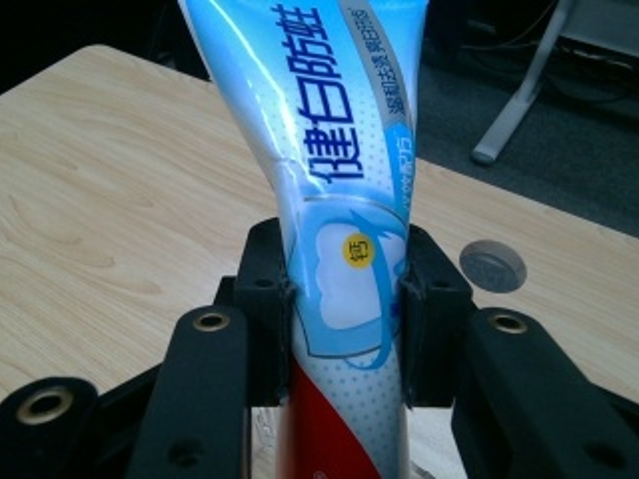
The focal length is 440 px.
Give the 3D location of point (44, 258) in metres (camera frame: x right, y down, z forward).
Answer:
(-0.222, 0.015, 0.339)

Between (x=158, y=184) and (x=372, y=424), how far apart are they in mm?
358

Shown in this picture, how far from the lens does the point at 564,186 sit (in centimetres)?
128.4

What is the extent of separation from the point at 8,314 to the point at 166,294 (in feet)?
0.38

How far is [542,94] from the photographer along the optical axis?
5.114ft

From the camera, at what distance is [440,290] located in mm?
77

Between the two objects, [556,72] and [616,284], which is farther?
[556,72]

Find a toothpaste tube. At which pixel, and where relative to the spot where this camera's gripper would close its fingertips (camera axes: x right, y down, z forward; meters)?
(346, 210), offset (0.002, -0.012, -0.028)

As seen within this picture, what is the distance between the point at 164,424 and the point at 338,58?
2.90 inches

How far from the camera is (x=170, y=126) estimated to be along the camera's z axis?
0.44 meters

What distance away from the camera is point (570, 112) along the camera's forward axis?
149.7cm

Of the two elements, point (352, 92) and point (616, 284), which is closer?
point (352, 92)

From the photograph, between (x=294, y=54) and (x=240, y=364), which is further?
(x=294, y=54)

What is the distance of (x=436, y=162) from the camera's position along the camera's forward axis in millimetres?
1331

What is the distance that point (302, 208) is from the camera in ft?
0.27

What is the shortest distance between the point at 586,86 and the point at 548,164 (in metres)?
0.49

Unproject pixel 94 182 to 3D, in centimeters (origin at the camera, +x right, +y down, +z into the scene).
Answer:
(-20.9, -5.3, 39.2)

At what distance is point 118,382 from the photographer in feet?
0.92
